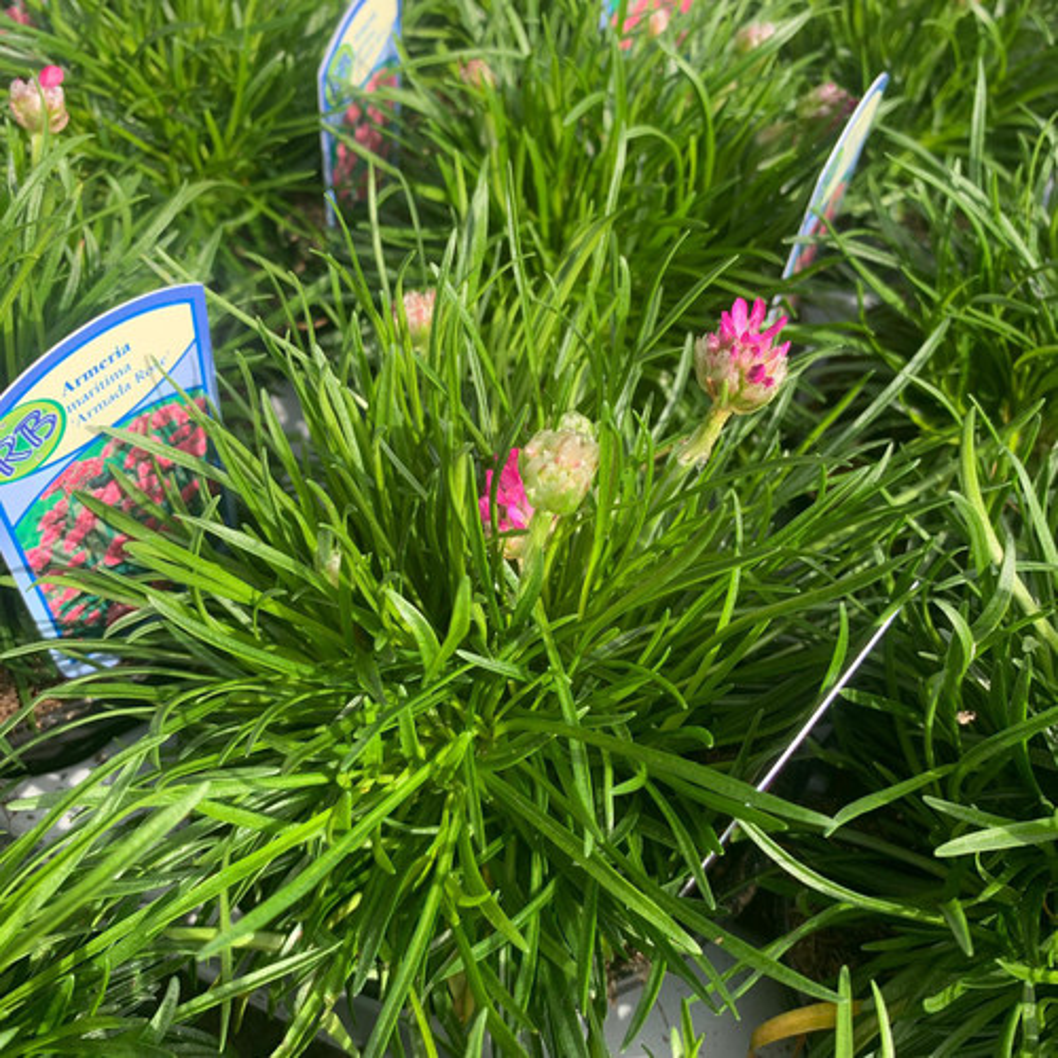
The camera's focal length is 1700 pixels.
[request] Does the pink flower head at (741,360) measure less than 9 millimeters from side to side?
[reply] No
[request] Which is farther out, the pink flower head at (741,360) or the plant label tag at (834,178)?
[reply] The plant label tag
